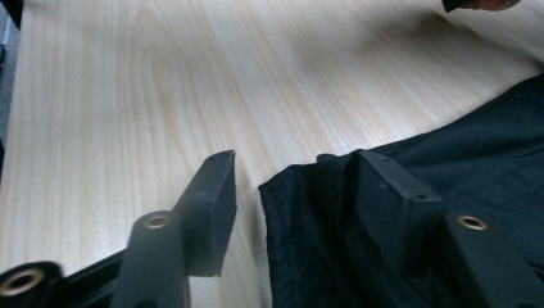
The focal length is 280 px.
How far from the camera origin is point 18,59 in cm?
14.6

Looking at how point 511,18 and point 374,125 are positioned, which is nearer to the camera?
point 374,125

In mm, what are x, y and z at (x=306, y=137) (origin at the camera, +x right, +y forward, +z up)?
(16, 126, 7)

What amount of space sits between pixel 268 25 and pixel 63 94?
0.117m

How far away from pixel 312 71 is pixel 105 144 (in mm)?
106

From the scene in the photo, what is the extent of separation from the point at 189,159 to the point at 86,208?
0.137ft

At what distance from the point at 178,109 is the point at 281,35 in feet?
0.254

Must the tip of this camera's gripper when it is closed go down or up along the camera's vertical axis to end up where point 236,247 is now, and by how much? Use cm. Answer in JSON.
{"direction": "down", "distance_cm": 2.6}

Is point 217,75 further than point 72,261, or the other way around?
point 217,75

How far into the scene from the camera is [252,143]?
0.404 ft

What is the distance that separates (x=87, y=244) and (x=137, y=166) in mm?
34

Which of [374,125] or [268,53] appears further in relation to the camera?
[268,53]

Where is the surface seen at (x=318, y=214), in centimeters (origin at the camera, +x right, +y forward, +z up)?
(1.5, 8.9, -2.0)

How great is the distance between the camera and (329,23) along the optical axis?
17.2 cm

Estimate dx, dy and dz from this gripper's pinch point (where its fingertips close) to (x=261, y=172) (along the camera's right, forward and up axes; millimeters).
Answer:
(-13, 4, -1)

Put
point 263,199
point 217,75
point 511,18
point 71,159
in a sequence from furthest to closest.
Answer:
point 511,18, point 217,75, point 71,159, point 263,199

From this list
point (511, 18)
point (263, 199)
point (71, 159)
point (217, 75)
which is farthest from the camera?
point (511, 18)

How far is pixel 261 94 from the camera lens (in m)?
0.139

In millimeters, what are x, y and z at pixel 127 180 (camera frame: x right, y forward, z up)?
(-58, 112, -11)

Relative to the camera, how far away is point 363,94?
0.463ft

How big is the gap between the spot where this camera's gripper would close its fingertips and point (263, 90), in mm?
49

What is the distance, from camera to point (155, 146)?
0.120 metres

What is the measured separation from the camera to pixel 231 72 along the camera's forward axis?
5.78 inches

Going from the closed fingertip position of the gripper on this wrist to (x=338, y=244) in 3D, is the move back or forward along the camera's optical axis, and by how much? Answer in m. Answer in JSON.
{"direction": "back", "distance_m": 0.028}

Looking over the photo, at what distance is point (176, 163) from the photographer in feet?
0.381

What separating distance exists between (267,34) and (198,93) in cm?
5.9

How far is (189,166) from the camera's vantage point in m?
0.116
